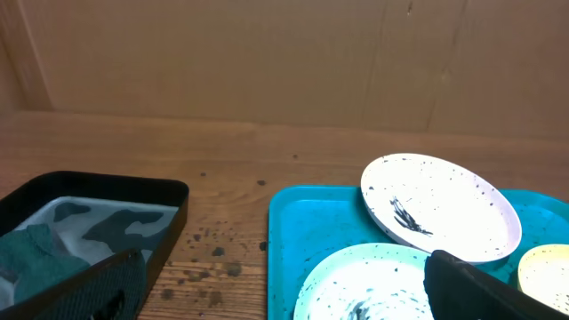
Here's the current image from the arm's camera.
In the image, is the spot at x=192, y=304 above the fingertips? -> no
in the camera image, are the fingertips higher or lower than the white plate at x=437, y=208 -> lower
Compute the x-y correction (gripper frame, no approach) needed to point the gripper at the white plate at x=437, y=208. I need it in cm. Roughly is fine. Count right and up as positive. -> 20, -15
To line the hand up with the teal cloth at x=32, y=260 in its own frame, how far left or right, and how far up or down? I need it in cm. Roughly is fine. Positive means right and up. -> -21, -11
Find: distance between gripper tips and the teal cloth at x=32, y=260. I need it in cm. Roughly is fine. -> 26
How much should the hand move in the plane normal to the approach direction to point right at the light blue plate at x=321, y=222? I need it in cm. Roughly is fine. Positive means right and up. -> 4, -15
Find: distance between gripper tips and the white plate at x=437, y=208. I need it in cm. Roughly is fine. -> 35
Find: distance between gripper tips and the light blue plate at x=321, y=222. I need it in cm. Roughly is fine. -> 26
